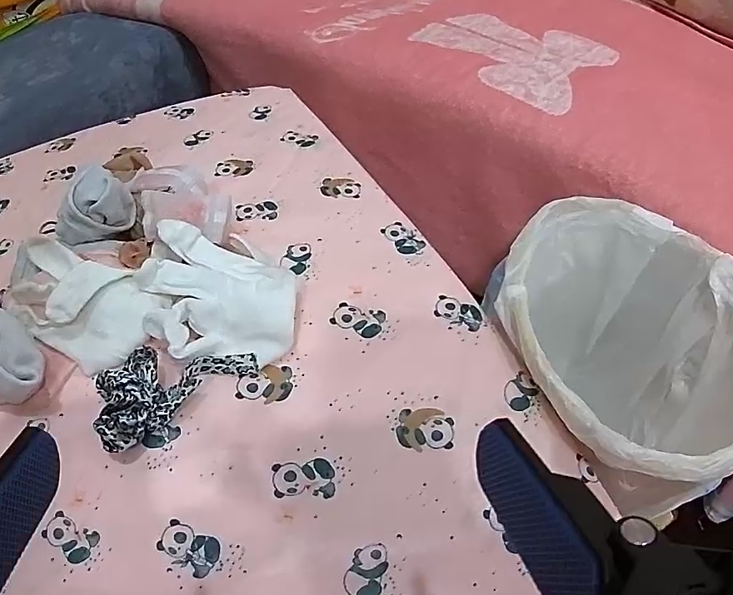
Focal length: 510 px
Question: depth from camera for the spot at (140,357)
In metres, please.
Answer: Approx. 0.289 metres

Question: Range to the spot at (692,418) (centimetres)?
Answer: Approx. 39.2 centimetres

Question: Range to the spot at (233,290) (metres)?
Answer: Approx. 0.309 metres

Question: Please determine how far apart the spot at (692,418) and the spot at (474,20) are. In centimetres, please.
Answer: Approx. 54.6 centimetres

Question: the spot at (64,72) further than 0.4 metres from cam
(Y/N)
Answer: Y

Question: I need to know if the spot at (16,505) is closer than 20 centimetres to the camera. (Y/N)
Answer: Y

